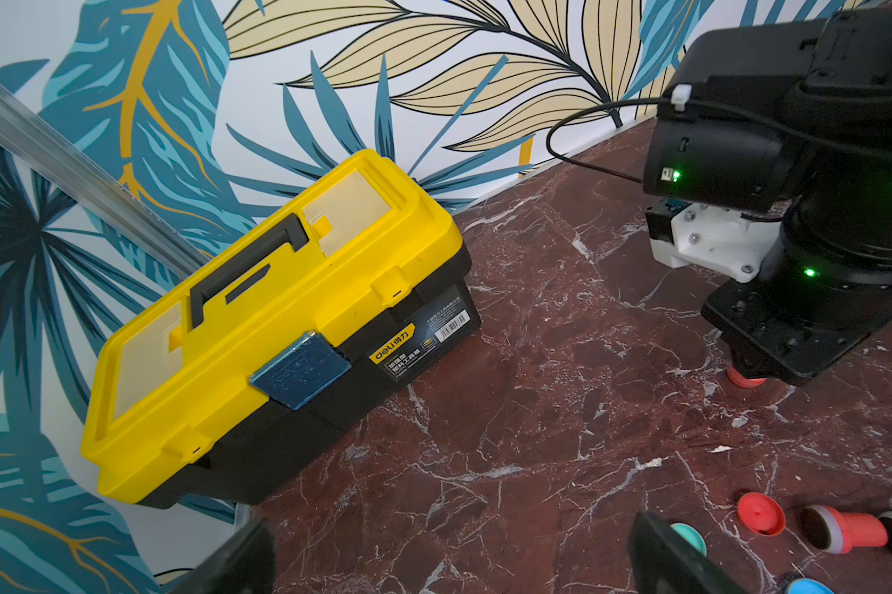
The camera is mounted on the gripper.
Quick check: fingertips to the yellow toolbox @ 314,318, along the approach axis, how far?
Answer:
20.9 cm from the fingertips.
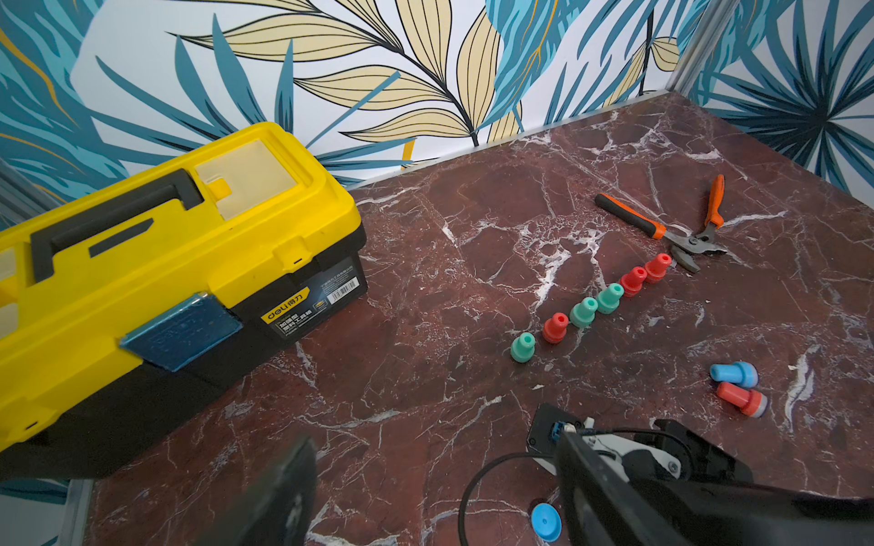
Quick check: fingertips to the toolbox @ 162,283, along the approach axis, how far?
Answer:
14.4 cm from the fingertips.
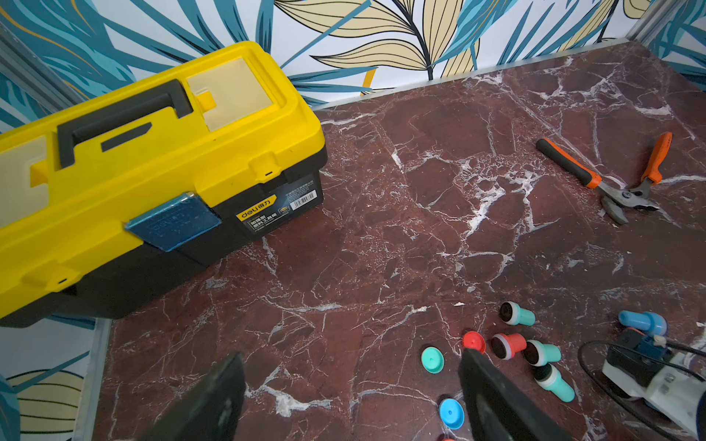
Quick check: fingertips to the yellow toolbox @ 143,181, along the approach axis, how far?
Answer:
14.9 cm from the fingertips.
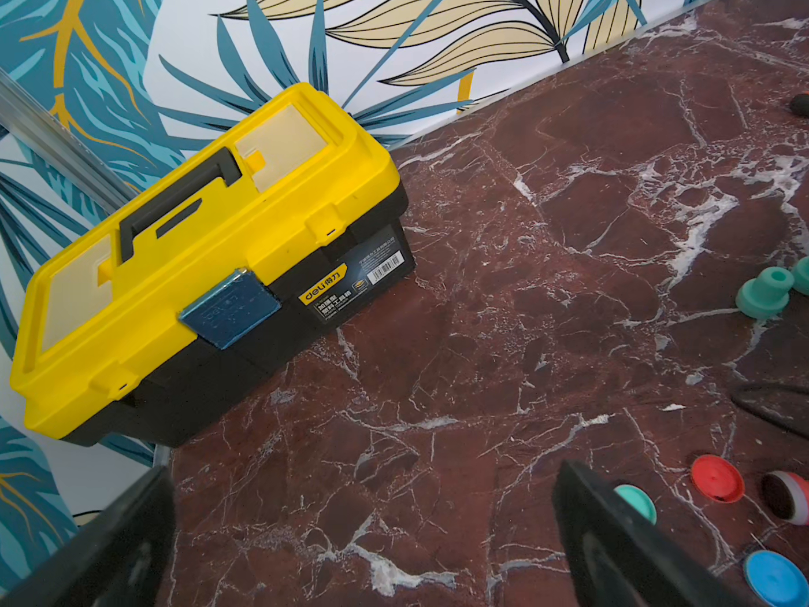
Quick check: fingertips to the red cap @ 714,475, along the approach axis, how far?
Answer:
11.0 cm from the fingertips.
